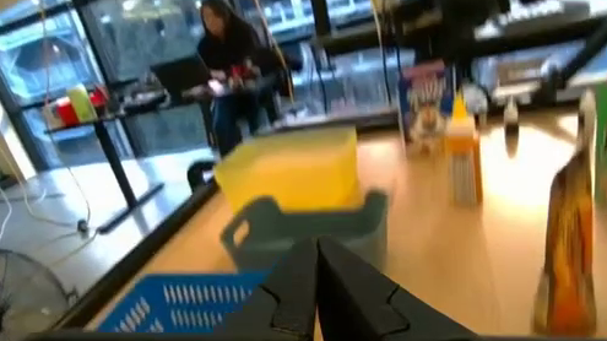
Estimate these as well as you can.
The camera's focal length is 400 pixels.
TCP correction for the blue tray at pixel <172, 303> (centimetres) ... left by 10.4 and down by 16.6
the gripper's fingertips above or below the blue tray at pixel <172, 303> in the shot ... above
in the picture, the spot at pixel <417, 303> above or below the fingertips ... below
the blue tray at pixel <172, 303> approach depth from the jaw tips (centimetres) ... 20.0
